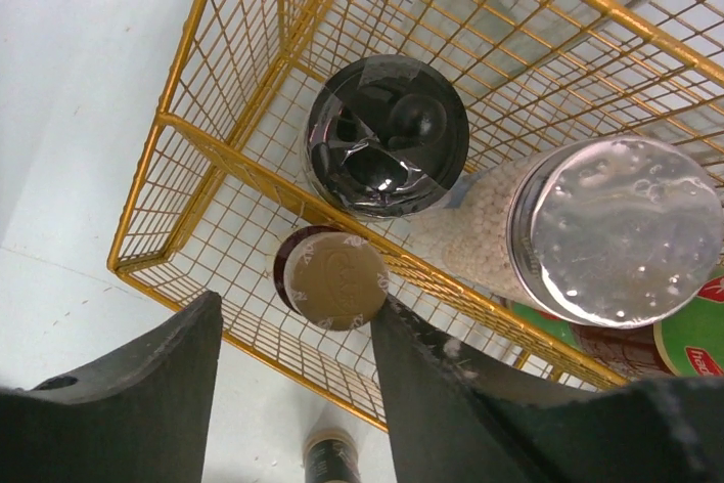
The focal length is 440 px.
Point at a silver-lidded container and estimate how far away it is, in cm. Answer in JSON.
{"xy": [614, 219], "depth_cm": 12.7}
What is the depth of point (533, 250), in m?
0.130
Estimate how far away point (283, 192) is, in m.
0.167
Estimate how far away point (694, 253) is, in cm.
12.7
